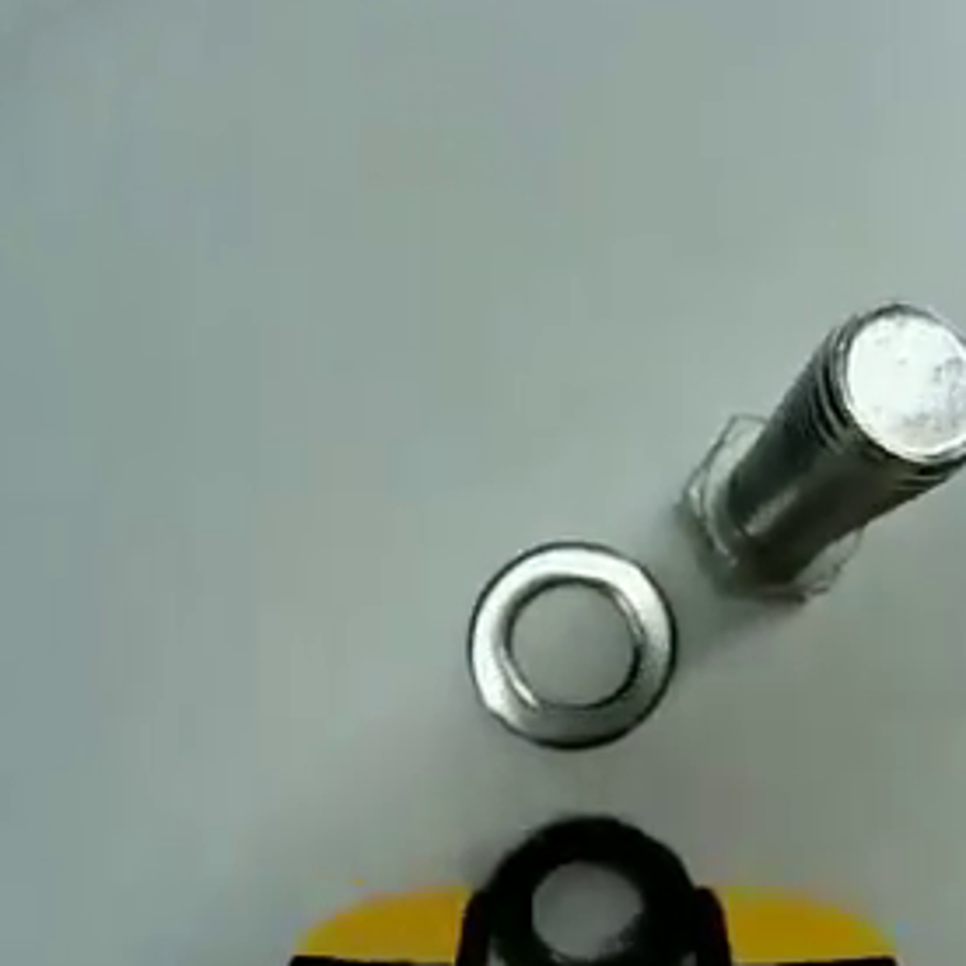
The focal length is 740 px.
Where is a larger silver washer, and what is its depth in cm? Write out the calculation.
Position in the image: (579, 726)
Edge pixels: (470, 645), (677, 645)
Size in pixels = 677 − 470 = 207 px
Real size ≈ 3.7 cm
Depth = focal length × real size ÷ size in pixels = 740 × 3.7 ÷ 207 = 13.2 cm
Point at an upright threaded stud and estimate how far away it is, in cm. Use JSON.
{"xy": [845, 439], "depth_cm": 7.0}
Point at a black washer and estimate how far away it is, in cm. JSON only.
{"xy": [586, 845], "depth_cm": 12.2}
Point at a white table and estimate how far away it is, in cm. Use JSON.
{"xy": [113, 341], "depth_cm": 14.3}
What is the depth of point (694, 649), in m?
0.130
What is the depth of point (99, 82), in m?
0.157
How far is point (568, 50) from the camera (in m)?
0.150
